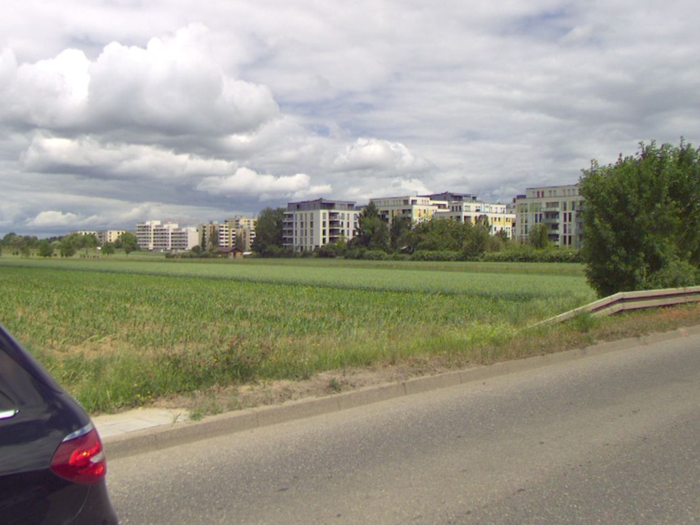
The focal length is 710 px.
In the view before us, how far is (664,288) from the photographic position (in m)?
15.1

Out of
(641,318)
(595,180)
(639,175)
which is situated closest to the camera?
(641,318)

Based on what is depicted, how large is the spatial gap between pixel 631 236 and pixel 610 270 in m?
0.80

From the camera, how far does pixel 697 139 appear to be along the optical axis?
16.4m

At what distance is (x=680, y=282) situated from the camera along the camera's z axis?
1588cm

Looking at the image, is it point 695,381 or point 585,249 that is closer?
point 695,381

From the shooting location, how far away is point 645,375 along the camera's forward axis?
349 inches

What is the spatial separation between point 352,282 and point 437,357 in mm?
38066

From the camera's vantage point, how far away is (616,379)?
8584 mm

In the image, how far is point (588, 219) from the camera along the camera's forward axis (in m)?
16.1

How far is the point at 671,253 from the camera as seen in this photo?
15846mm

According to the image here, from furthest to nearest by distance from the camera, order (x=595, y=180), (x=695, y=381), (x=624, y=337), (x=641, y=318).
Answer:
1. (x=595, y=180)
2. (x=641, y=318)
3. (x=624, y=337)
4. (x=695, y=381)

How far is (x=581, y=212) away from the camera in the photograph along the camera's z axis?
56.5 ft

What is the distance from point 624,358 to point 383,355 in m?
3.67

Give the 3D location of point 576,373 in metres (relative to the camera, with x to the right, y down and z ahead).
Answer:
(2.53, 1.22, 8.72)

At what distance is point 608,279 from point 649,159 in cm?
258

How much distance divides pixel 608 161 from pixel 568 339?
8.23 metres

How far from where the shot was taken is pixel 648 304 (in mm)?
14742

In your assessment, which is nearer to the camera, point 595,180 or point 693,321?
point 693,321

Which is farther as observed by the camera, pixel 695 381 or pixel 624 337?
pixel 624 337

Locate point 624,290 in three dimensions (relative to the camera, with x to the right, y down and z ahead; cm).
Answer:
(576, 57, 1645)

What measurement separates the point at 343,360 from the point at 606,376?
9.83ft

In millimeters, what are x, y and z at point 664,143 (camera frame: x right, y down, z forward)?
(6312, -2362, 15763)
